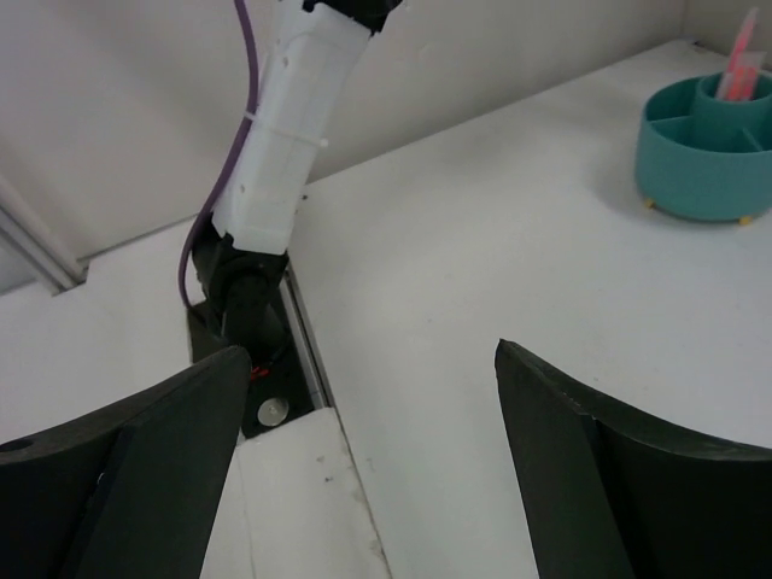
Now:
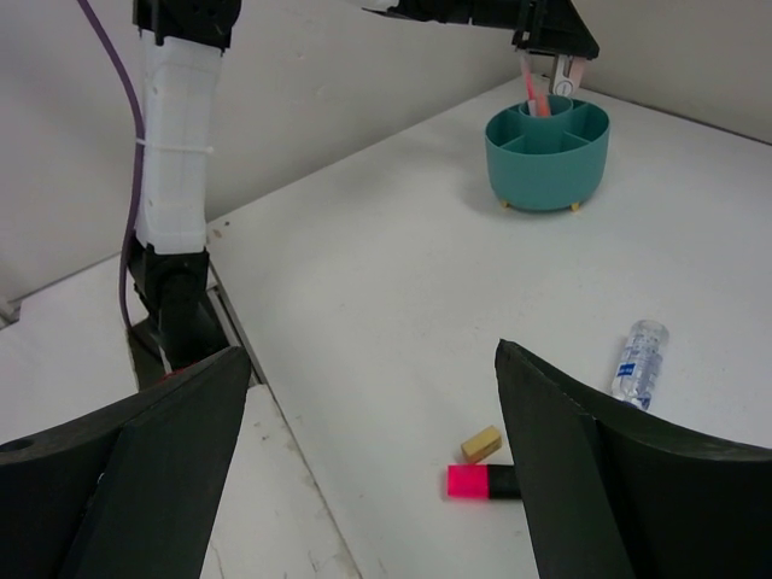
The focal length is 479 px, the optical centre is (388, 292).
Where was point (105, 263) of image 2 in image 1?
[176, 228]
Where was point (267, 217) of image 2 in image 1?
[350, 192]
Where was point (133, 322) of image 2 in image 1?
[193, 303]
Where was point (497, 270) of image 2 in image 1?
[632, 299]
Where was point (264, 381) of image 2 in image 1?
[332, 404]
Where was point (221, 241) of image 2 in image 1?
[297, 216]
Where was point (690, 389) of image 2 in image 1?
out of view
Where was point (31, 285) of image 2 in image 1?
[102, 243]
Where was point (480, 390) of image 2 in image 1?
hidden
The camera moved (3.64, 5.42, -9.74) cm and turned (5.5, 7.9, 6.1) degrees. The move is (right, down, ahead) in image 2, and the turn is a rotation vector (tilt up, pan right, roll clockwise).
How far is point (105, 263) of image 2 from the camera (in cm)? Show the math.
Same point in image 1: (176, 228)
Lens distortion: small
Corrected for the turn = (176, 228) rotated by (-5.5, -7.9, -6.1) degrees = (89, 299)
Shift in y = 299 - 263 = 36 px
Pixels from centre = 299 - 292 = 7 px
Depth = (focal length * move down - pixels from centre * move ahead) / shift = (479 * 5.42 - 7 * (-9.74)) / 36 = (2596.18 - (-68.18)) / 36 = 2664.36 / 36 = 74.0 cm
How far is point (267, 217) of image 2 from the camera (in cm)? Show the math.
Same point in image 1: (350, 192)
Lens distortion: small
Corrected for the turn = (350, 192) rotated by (-5.5, -7.9, -6.1) degrees = (275, 246)
Shift in y = 246 - 217 = 29 px
Pixels from centre = 246 - 292 = -46 px
Depth = (focal length * move down - pixels from centre * move ahead) / shift = (479 * 5.42 - (-46) * (-9.74)) / 29 = (2596.18 - 448.04) / 29 = 2148.14 / 29 = 74.1 cm
